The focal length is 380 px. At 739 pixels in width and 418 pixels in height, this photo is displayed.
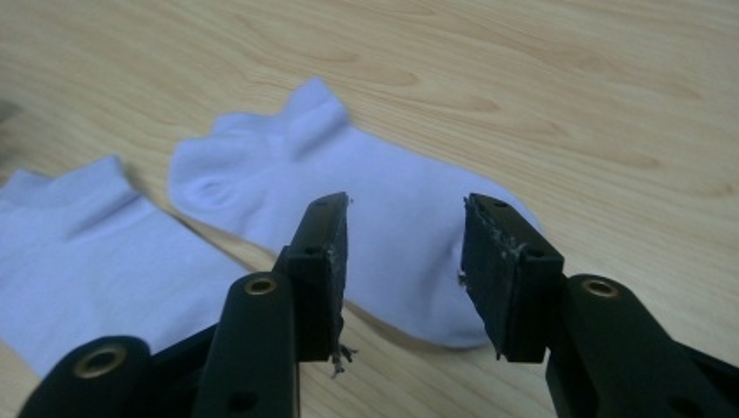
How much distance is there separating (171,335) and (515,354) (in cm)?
13.9

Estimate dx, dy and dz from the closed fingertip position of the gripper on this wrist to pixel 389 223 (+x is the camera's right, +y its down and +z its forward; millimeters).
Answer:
(1, 1, 69)

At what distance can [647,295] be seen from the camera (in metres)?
0.160

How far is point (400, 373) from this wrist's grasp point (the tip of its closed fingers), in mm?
70

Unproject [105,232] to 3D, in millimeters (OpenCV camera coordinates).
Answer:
(-126, 12, 181)

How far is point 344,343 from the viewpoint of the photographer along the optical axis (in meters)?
0.156

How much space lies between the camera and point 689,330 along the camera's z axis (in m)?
0.153

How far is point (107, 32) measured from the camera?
263mm

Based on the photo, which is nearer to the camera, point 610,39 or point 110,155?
point 110,155

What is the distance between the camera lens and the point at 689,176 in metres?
0.188

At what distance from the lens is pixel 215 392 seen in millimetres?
50

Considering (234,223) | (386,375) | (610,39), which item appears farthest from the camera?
(610,39)

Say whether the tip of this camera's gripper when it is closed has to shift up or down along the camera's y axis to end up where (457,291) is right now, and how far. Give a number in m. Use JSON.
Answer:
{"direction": "down", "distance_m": 0.030}

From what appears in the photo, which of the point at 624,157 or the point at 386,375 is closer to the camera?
the point at 386,375

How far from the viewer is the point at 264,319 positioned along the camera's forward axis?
6.4 centimetres

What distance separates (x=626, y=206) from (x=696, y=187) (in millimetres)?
38

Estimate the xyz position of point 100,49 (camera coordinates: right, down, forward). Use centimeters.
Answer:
(-18.2, -10.8, 25.4)

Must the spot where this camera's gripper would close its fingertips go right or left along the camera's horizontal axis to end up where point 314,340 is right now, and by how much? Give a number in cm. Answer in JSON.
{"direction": "left", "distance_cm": 2.0}

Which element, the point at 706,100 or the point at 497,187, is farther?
the point at 706,100

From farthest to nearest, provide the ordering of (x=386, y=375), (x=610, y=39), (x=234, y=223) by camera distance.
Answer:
(x=610, y=39)
(x=234, y=223)
(x=386, y=375)

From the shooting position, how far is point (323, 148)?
8.05 inches

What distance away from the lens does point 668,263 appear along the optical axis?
0.547 ft

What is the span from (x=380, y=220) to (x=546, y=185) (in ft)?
0.278

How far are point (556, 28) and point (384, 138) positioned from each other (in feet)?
0.469

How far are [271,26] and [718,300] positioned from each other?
0.939 ft

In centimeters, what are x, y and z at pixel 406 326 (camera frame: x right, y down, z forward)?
(1.6, 4.9, 15.8)

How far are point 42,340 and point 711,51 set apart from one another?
0.384 metres
